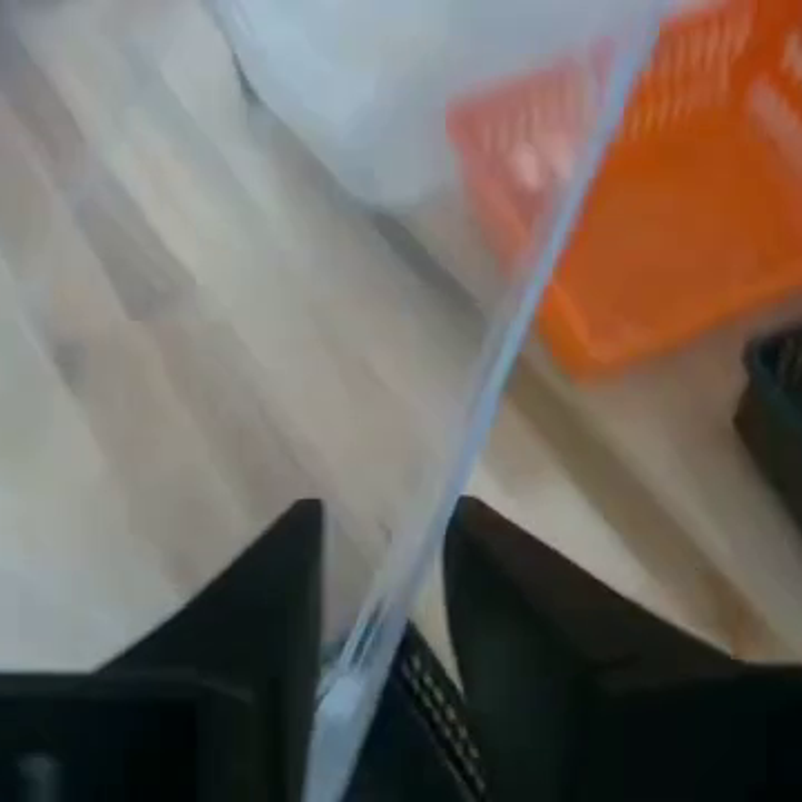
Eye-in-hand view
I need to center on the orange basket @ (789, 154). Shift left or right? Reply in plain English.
Right for the orange basket @ (789, 154).
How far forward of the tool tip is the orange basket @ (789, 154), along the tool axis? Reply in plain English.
0.216 m or so.
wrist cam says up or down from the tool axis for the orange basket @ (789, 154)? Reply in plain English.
In the picture, up.
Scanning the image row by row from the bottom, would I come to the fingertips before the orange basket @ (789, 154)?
Yes.
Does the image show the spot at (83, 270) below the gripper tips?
No.
